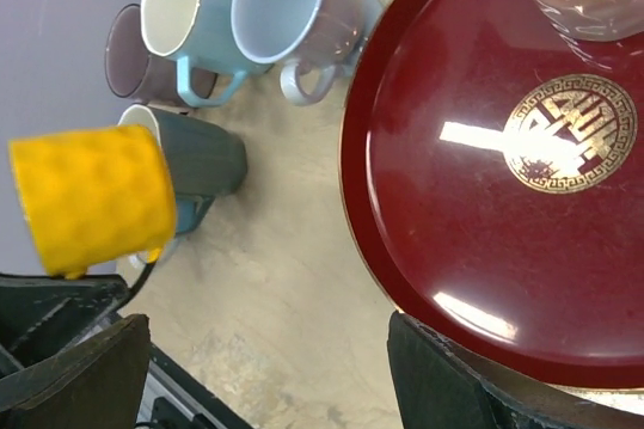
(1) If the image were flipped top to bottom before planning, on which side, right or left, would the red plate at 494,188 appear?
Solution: Right.
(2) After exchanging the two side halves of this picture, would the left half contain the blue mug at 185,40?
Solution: No.
